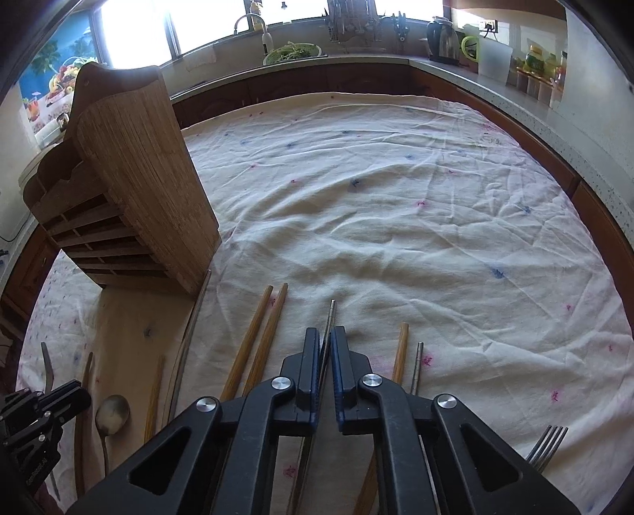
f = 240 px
Operator: Find a metal chopstick and give the pixel.
Robot: [331, 313]
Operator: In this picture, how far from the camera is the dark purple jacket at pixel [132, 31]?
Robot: This photo doesn't show any dark purple jacket.
Operator: From the viewpoint of this shot, is the point at [314, 84] under 600 mm away?
Robot: No.
